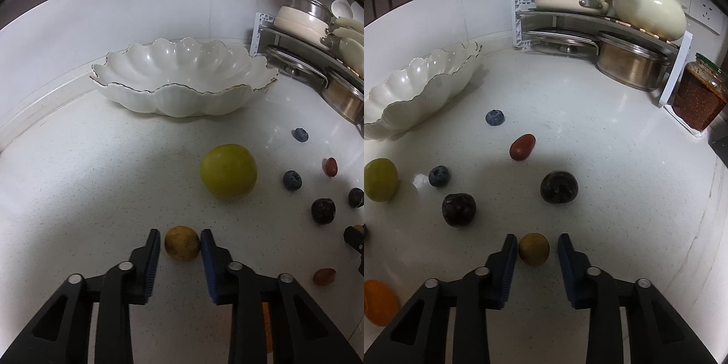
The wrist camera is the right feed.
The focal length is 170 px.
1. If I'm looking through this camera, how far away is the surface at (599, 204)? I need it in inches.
5.8 inches
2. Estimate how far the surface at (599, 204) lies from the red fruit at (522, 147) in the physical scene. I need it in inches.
3.4 inches
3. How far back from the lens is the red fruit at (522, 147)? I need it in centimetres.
16.0 centimetres
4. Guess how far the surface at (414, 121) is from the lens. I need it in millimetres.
176 millimetres
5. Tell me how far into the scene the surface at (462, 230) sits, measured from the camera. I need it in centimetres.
12.8 centimetres
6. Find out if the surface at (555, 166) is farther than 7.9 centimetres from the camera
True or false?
true
